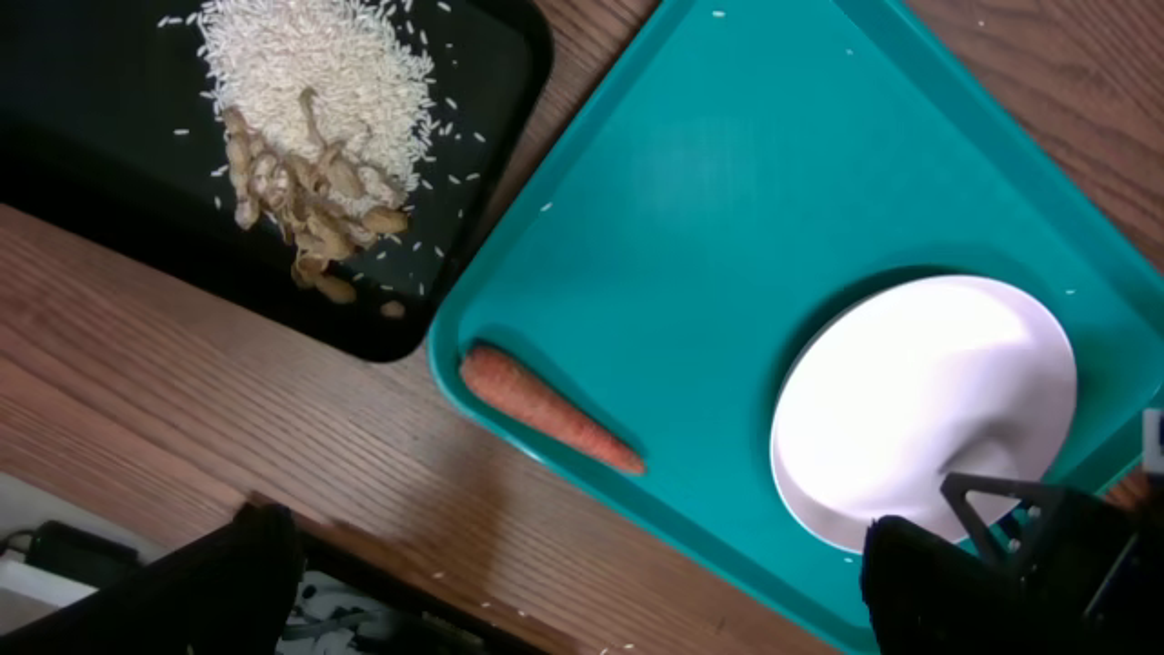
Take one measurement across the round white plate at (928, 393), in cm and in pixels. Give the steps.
Real size ~ 18.8 cm
Edges: (791, 513), (1047, 311)
Size in the image = sqrt((1047 - 791)**2 + (513 - 311)**2) = 326 px
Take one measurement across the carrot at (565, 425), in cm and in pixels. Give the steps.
Real size ~ 12.5 cm
Edges: (466, 359), (639, 474)
Size in the image = sqrt((639 - 466)**2 + (474 - 359)**2) = 208 px
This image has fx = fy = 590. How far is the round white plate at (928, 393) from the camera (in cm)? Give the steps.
Depth = focal length * real size / size in the image = 590 * 18.8 / 326 = 34.0 cm
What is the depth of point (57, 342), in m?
0.324
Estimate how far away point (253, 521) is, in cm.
8.4
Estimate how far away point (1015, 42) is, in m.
0.303
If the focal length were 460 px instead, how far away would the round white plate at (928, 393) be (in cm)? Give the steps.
Depth = focal length * real size / size in the image = 460 * 18.8 / 326 = 26.5 cm
